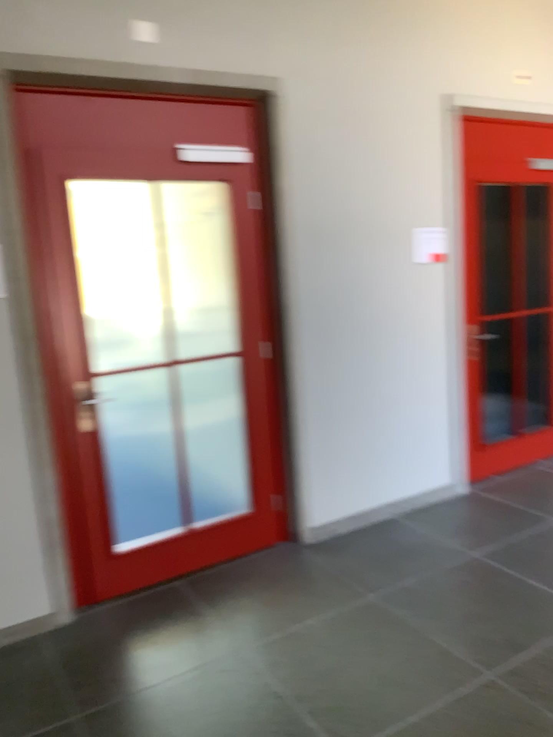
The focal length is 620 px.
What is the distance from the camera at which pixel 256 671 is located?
7.91 ft

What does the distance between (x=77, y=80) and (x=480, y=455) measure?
3.29m

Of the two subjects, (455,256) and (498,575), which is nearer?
(498,575)

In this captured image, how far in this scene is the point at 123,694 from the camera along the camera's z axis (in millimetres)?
2322

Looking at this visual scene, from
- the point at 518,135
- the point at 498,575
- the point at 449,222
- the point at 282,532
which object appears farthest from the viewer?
the point at 518,135

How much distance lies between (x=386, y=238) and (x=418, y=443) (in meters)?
1.27

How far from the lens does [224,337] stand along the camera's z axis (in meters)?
3.22

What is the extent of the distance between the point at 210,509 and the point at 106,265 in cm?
136

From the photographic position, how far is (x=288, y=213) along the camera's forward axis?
3.25 meters

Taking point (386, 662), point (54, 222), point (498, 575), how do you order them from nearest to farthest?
point (386, 662)
point (54, 222)
point (498, 575)

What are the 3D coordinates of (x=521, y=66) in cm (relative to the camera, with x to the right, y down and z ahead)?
(158, -189, 398)

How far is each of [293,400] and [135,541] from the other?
1.08 meters

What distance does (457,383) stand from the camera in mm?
3980

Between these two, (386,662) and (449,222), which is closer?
(386,662)

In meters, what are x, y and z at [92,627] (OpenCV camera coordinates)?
(-0.82, 1.19, 2.77)

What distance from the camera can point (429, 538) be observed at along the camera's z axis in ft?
11.2

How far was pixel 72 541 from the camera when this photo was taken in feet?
9.49

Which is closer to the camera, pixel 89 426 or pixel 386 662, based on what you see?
pixel 386 662

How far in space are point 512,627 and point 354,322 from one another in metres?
1.71

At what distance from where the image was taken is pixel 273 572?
315 cm

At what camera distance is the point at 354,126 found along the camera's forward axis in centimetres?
339

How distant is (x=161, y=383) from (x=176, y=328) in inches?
11.0

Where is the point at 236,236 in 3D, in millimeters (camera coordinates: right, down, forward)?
(-200, -636, 3176)
